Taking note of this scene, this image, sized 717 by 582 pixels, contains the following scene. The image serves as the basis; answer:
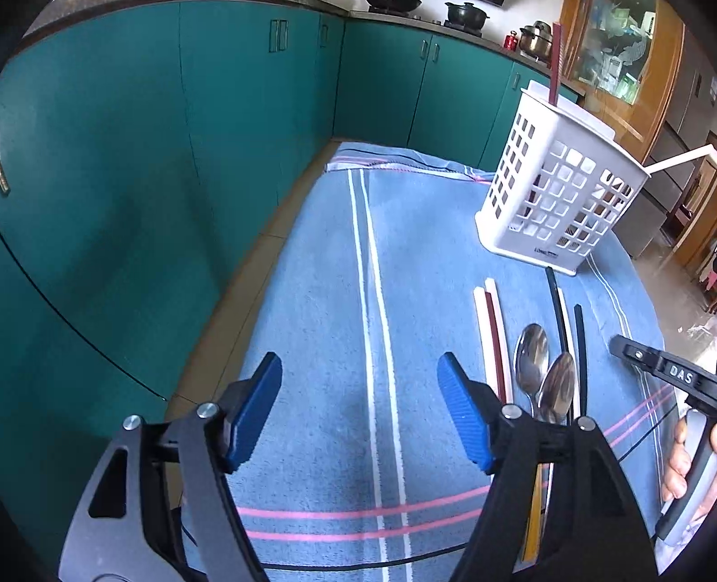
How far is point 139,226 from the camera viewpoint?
0.335 metres

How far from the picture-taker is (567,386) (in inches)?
6.17

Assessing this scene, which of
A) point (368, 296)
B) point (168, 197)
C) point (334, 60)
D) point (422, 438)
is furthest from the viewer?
point (334, 60)

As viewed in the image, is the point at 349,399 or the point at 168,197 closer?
the point at 349,399

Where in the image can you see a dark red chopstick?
(556, 64)

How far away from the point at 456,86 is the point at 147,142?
4.508ft

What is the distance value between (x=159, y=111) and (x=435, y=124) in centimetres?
135.1

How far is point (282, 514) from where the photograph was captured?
11.1 cm

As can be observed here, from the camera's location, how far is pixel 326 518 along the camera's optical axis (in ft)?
0.370

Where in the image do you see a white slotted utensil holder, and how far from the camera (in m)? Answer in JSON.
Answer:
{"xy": [558, 191], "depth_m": 0.187}

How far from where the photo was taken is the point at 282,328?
0.182 m

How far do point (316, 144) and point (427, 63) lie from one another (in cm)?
70.5

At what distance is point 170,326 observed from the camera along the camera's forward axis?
0.479 meters

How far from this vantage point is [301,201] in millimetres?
1037

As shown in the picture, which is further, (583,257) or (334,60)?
(334,60)

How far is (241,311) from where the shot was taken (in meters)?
0.708

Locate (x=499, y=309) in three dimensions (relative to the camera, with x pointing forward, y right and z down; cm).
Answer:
(21.1, 11.7, 1.6)

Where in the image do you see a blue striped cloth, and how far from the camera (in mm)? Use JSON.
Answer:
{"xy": [313, 313], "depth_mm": 191}

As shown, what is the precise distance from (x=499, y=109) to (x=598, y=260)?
1.267 meters

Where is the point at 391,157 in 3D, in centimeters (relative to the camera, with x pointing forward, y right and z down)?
(33.9, 4.4, -17.8)
